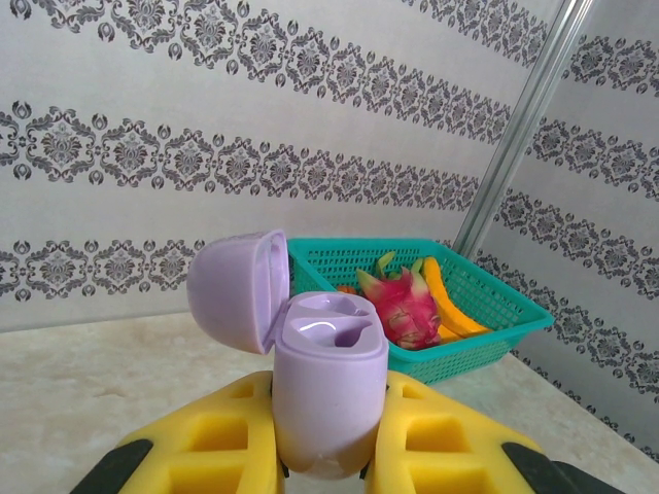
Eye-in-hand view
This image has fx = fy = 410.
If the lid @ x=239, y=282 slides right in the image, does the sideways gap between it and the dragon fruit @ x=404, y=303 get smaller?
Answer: yes
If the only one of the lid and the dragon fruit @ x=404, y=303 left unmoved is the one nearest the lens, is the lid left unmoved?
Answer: yes
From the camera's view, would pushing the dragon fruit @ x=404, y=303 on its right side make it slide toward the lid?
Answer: yes
